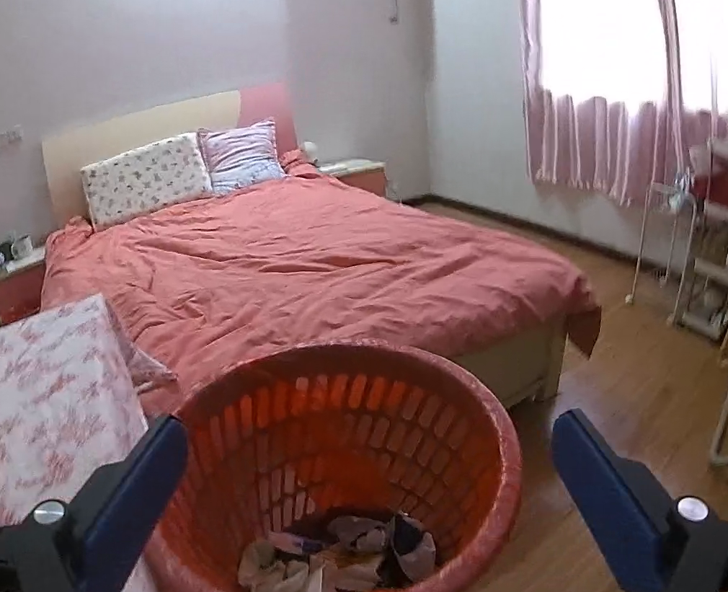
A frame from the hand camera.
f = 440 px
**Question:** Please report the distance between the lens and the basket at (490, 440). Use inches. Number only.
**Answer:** 11.7

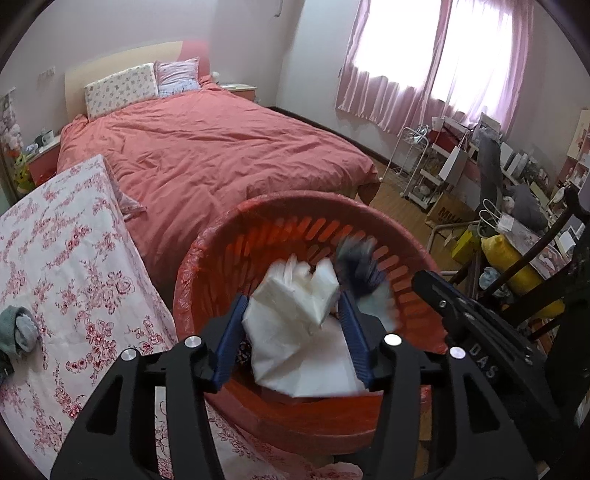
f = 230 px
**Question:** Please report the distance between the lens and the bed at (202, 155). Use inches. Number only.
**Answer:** 31.4

